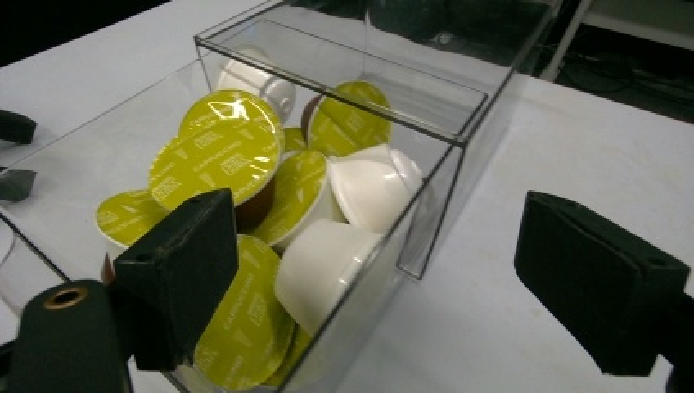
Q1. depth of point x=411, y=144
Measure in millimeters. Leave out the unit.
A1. 243

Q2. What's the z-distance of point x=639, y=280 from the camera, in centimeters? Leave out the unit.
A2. 6.1

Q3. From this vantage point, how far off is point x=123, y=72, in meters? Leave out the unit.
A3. 0.366

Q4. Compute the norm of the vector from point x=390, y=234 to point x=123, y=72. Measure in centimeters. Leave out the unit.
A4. 37.6

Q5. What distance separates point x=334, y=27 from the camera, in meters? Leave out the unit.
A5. 0.287

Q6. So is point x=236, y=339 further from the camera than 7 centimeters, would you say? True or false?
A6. true

